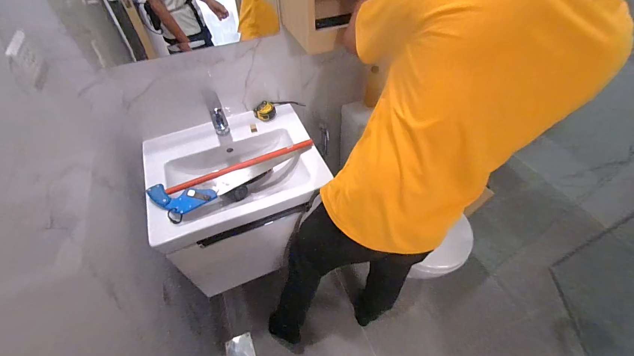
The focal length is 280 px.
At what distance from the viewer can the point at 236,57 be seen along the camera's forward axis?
0.957 metres

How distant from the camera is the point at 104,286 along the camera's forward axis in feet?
2.223

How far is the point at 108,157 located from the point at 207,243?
447 mm

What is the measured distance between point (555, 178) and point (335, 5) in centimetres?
184.2

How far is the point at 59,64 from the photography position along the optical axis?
0.734 meters

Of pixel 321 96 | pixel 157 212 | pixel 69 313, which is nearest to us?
pixel 69 313

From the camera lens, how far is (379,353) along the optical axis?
1.350 metres

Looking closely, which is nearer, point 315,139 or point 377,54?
point 377,54

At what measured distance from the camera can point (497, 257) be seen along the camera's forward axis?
60.59 inches

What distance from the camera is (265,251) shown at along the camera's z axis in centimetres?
122.0

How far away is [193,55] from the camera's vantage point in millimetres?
929

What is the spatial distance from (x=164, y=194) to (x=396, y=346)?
123.3 centimetres

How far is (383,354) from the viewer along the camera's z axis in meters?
1.346

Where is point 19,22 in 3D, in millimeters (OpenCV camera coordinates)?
(-673, -353, 642)

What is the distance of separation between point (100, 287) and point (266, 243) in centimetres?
62.4

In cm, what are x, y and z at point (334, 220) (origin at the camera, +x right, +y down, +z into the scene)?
(4.7, 11.1, 74.5)

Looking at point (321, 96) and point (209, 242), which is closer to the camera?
point (209, 242)

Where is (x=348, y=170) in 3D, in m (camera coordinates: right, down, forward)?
(0.076, -0.019, 0.685)

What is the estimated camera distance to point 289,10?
790mm

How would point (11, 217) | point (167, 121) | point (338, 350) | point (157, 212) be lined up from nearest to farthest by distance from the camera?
point (11, 217) → point (157, 212) → point (167, 121) → point (338, 350)

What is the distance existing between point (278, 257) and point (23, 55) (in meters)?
1.011

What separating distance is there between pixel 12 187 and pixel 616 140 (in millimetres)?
2401
